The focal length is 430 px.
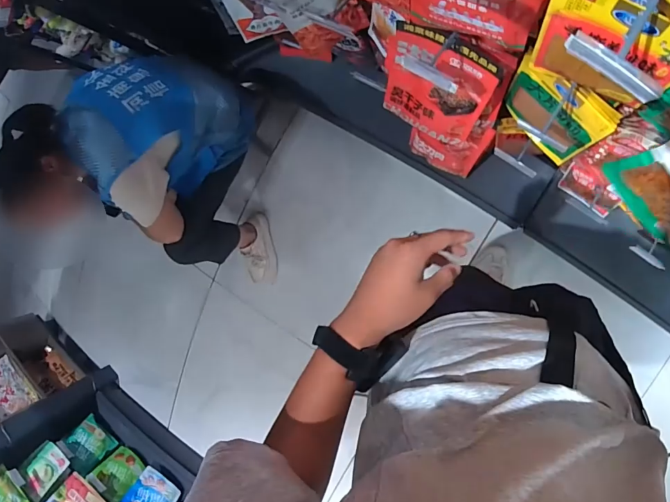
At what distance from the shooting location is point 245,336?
1565 mm

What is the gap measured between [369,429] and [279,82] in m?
1.338

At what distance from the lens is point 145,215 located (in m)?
0.937

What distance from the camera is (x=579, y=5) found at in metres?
0.328

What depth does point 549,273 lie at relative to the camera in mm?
1333

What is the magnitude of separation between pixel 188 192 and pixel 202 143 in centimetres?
13.7

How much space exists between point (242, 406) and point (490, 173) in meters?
1.240

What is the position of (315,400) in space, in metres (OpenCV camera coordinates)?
(-0.023, 0.137, 0.383)

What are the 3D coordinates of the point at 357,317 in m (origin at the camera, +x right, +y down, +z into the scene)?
(0.021, 0.063, 0.406)

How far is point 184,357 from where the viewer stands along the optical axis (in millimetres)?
1698

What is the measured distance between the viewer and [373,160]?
1446 millimetres

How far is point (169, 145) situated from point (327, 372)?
0.766m

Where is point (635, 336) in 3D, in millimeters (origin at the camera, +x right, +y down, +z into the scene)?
(1244, 346, 1437)

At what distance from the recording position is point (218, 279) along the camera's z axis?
1.590m

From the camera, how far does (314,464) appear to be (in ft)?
1.209

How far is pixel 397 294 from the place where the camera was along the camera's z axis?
0.400 meters
